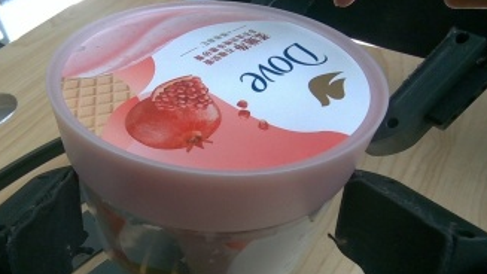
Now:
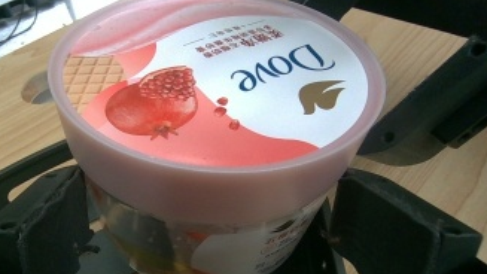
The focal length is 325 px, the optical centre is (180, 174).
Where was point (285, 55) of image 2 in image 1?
moved
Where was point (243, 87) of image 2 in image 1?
moved
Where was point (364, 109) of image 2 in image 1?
moved
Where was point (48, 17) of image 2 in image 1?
out of view
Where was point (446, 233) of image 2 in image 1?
on the gripper
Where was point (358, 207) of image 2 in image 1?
on the gripper
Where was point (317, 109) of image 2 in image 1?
moved
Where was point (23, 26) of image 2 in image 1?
out of view
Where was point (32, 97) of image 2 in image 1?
out of view
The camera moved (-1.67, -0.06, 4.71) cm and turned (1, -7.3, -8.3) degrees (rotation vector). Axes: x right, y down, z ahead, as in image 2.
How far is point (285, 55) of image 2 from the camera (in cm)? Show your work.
Match in image 1: it moved, so can't triangulate
Depth ≈ 8.2 cm
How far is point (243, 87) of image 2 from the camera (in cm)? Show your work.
Match in image 1: it moved, so can't triangulate
Depth ≈ 7.4 cm
